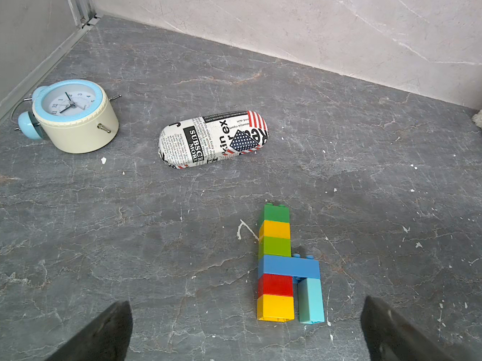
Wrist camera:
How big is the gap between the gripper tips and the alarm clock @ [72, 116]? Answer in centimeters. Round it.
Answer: About 31cm straight-line.
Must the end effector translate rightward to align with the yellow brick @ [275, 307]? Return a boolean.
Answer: True
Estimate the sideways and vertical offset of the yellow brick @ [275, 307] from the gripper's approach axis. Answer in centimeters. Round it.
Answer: Go 3cm right and 12cm down.
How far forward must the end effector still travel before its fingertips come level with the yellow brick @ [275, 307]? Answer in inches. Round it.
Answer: 4in forward.
